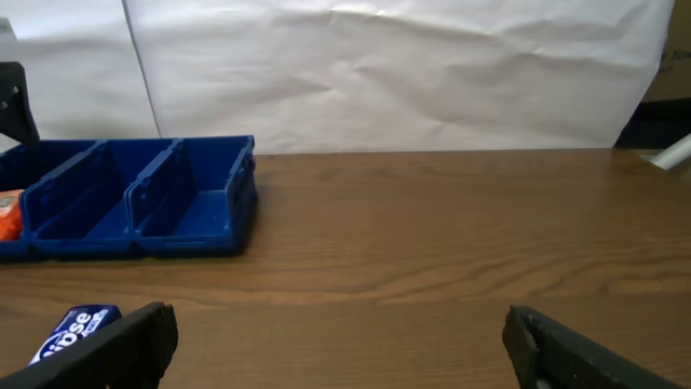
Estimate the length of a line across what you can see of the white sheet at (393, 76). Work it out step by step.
True size ≈ 79.3 cm
Edge pixels: (150, 76), (653, 76)
Size in the image = 653 − 150 = 503 px
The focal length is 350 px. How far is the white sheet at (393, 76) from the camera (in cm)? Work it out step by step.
Distance = focal length × true size / size in the image = 350 × 79.3 / 503 = 55.2 cm
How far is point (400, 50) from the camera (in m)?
0.531
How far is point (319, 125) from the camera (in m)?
0.583
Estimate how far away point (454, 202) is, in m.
0.479
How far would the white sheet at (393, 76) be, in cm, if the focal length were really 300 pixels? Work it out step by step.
Distance = focal length × true size / size in the image = 300 × 79.3 / 503 = 47.3 cm
